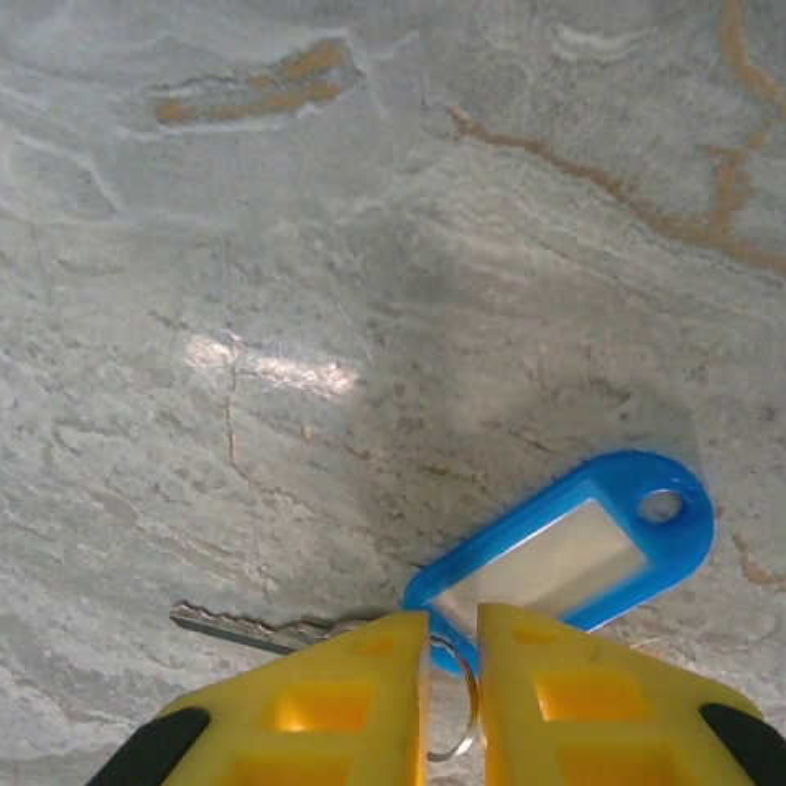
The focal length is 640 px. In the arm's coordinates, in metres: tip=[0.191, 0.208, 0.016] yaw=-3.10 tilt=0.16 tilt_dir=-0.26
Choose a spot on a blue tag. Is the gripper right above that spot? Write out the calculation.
Blue tag: at (615, 533)
Where the gripper would land: (458, 622)
Error right in the image ≈ 0.021 m
Error up in the image ≈ 0.018 m
Image right, in the arm's axes = (cos(yaw), sin(yaw)) = (cos(-3.10), sin(-3.10)) = (-0.999, -0.042)
Image up, in the arm's axes = (-sin(yaw), cos(yaw)) = (0.042, -0.999)
Move = error right × image right + error up × image up = 0.021 × (-0.999, -0.042) + 0.018 × (0.042, -0.999) = (-0.020, -0.019) m
Target = tip + move = (0.191, 0.208) + (-0.020, -0.019) = (0.171, 0.189) m
Length of the move = √((-0.020)² + (-0.019)²) = 0.028 m
Lined up (within 0.02 m)? 0.028 ≥ 0.02, so no
